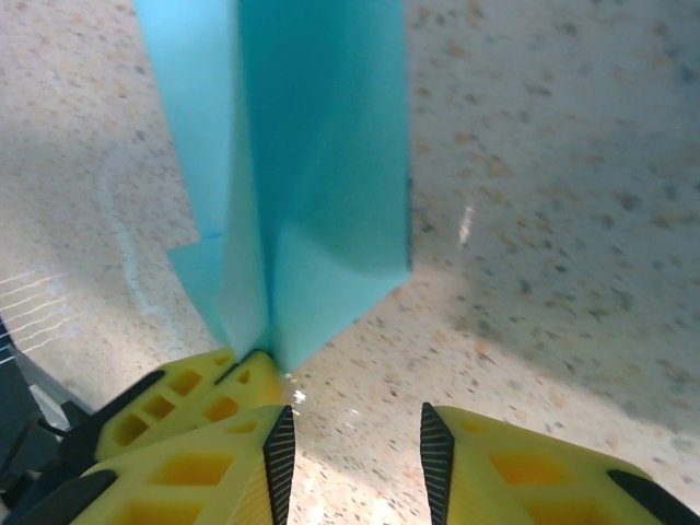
Prompt: Quick one: how much further out is the point at 80,140 than the point at 307,407?
Response: approx. 1.3 in

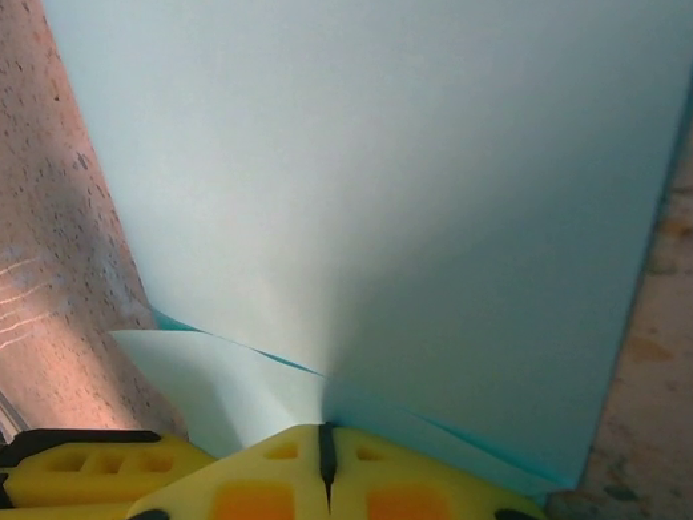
Prompt: Quick one: how much further out is the point at 65,137 than the point at 459,337?
Response: approx. 2.5 in

